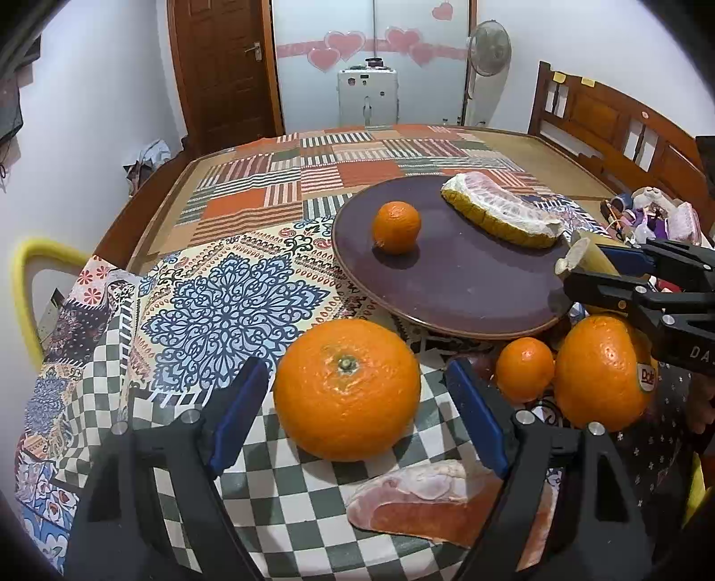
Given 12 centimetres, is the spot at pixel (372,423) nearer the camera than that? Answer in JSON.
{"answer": true}
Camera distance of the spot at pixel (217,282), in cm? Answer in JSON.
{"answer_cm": 20.3}
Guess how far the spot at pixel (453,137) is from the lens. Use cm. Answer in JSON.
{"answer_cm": 101.4}
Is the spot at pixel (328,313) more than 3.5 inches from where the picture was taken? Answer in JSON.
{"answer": true}
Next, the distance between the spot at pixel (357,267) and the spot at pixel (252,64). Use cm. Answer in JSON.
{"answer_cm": 256.4}
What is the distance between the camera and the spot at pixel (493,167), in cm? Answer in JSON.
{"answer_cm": 80.3}
